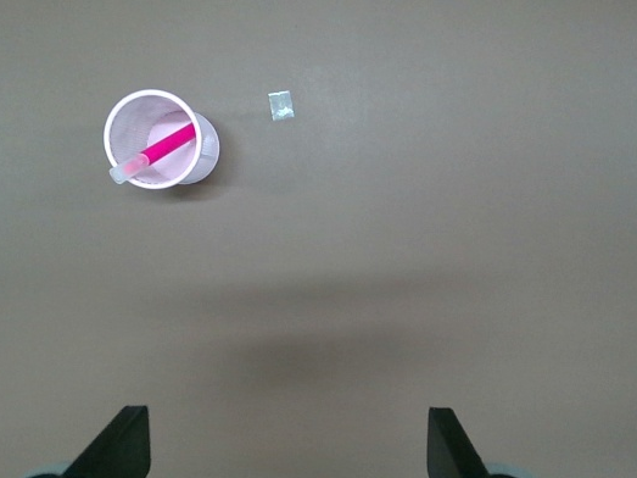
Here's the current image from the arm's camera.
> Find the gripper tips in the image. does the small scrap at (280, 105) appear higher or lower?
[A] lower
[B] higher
[B]
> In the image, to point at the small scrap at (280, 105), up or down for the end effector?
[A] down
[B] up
[B]
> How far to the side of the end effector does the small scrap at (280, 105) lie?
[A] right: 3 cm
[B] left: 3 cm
[B]
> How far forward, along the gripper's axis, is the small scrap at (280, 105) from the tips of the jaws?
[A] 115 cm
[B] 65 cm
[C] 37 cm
[C]
